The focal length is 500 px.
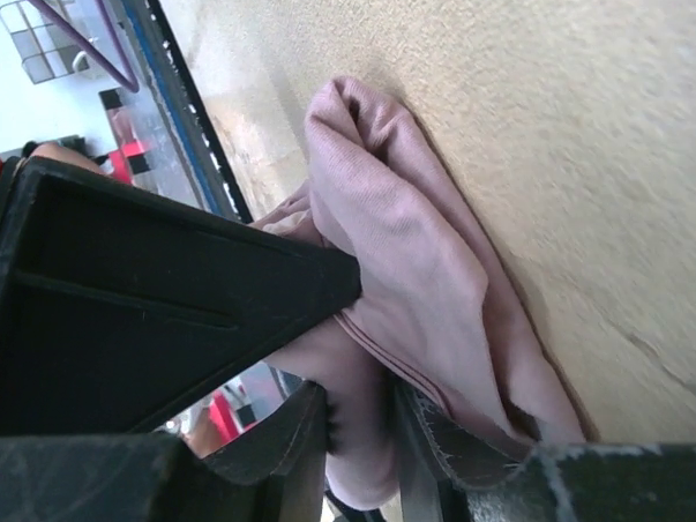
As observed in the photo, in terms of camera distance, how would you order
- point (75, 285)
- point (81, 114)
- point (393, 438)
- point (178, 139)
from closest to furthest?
point (75, 285), point (393, 438), point (178, 139), point (81, 114)

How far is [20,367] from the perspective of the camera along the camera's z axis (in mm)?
108

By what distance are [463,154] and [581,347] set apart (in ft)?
0.124

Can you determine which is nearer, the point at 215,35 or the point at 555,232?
the point at 555,232

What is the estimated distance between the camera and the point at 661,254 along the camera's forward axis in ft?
0.193

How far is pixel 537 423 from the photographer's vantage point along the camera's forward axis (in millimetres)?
90

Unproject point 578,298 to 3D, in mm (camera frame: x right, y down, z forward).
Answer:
(35, 6, 75)

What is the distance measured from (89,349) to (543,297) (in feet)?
0.317

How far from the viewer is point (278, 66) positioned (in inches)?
5.99

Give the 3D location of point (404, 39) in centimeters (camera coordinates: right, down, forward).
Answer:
(1.0, -4.0, 9.0)

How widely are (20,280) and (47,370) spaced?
0.021 m

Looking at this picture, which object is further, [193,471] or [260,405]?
[260,405]

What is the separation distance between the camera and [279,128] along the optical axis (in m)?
0.175

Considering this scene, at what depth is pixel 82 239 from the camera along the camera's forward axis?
11.2 centimetres

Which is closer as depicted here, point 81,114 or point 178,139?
point 178,139

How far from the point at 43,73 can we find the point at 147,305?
287.3 cm

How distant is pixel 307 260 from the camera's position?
0.133 metres

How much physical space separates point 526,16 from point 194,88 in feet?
0.857

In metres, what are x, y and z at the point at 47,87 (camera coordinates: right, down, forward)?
(-1.441, -0.835, 2.461)

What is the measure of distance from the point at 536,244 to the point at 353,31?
60mm

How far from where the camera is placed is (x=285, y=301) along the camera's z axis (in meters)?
0.132

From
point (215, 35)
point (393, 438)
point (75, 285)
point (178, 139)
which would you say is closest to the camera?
point (75, 285)

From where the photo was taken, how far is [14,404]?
0.353 feet
